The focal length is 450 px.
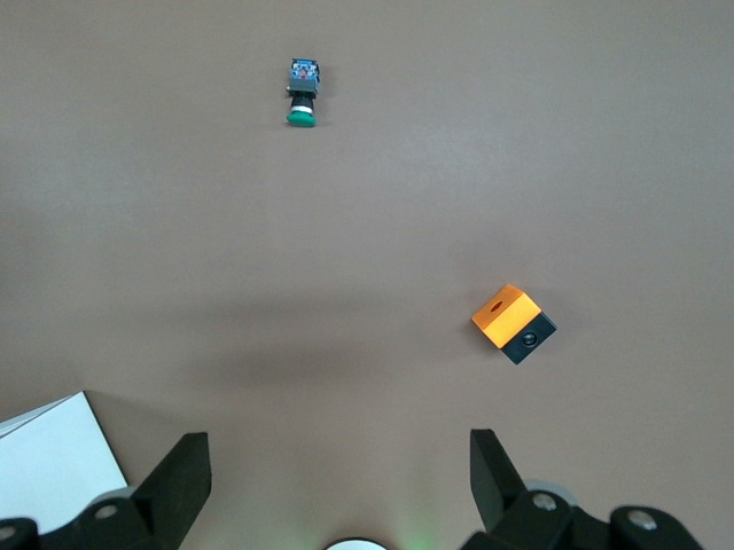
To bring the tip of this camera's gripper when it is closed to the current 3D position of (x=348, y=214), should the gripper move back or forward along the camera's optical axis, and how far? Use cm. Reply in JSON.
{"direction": "forward", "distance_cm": 45.4}

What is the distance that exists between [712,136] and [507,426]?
1.601 ft

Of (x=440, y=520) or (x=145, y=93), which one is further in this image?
(x=440, y=520)

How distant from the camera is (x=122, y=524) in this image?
100mm

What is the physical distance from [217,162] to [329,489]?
51.1cm

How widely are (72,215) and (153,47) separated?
260mm

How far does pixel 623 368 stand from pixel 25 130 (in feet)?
2.98

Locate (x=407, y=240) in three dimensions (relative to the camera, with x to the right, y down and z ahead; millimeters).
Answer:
(53, -51, 620)

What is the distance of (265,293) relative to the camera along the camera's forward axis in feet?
2.08

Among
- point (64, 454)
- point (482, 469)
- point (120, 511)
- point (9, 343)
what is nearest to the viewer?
point (120, 511)

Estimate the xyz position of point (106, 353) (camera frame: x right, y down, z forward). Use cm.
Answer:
(-39.1, 11.4, 65.3)

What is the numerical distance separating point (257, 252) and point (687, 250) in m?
0.60

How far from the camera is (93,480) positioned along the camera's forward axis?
613 mm

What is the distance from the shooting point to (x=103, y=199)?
0.62m

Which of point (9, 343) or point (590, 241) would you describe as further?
point (9, 343)

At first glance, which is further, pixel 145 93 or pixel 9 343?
pixel 9 343

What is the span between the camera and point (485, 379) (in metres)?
0.64

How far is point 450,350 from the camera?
639 millimetres

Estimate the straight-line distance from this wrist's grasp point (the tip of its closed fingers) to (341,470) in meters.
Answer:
0.56

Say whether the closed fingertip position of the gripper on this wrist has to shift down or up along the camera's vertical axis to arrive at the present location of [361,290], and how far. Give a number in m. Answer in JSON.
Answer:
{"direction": "up", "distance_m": 0.040}

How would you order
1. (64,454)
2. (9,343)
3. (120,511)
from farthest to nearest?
(9,343) → (64,454) → (120,511)

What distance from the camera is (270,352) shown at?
646 mm

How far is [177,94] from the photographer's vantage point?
1.971 ft

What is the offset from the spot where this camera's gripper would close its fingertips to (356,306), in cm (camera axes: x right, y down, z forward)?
(-0.8, -1.7, 47.1)

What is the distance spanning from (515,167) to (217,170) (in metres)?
0.41

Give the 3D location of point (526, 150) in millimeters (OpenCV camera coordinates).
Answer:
(213, -171, 599)

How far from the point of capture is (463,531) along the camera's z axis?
2.224 feet
